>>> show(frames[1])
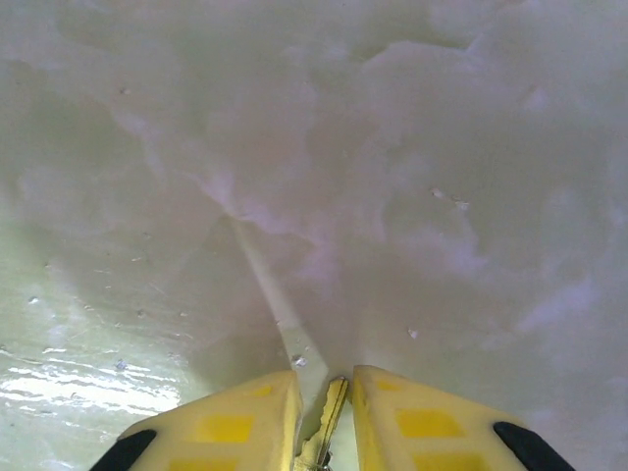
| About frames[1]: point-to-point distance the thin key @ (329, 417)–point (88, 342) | 6 cm |
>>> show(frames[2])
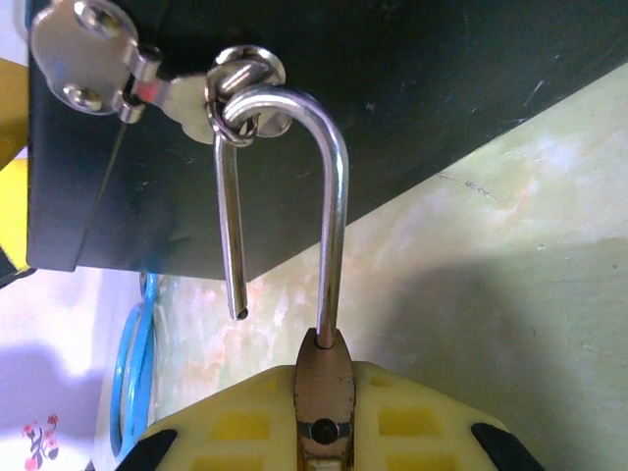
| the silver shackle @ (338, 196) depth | 7 cm |
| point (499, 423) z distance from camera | 6 cm |
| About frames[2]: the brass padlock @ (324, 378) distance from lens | 8 cm |
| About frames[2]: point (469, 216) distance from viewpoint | 9 cm |
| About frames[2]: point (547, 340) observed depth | 7 cm |
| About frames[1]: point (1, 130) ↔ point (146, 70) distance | 4 cm |
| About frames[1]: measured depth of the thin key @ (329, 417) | 9 cm |
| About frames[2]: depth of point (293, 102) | 6 cm |
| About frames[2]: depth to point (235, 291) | 9 cm |
